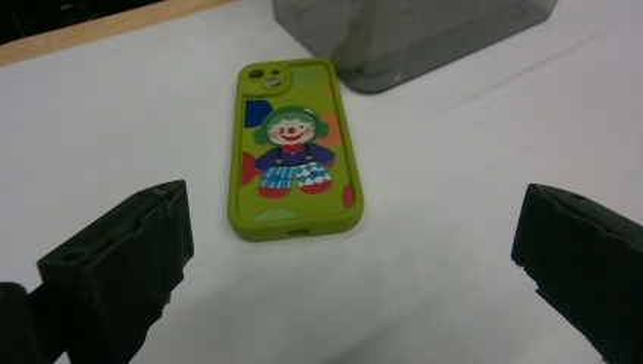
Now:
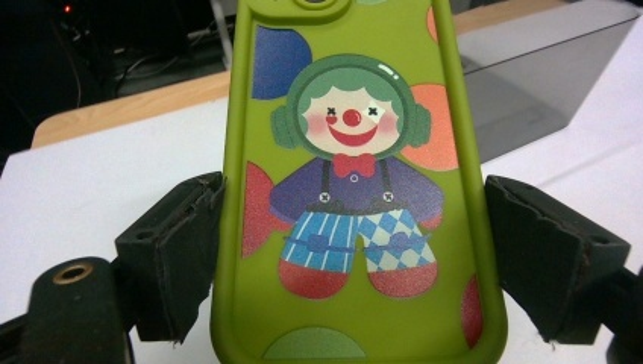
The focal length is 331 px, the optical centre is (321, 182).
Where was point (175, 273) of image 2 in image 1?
on the gripper
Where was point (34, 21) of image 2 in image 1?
out of view
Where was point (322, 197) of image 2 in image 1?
moved
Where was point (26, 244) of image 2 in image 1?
out of view
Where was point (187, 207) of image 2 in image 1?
on the gripper
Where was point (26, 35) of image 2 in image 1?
out of view
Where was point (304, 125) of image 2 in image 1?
moved
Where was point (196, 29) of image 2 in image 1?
out of view
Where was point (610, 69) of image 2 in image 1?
out of view
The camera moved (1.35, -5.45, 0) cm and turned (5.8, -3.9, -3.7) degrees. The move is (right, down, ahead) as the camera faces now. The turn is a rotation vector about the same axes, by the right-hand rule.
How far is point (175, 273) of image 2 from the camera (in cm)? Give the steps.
Same point in image 1: it moves with the camera, so can't triangulate
Depth ≈ 6.4 cm
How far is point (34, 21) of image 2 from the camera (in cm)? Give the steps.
Same point in image 1: out of view, so can't triangulate
Depth ≈ 102.5 cm
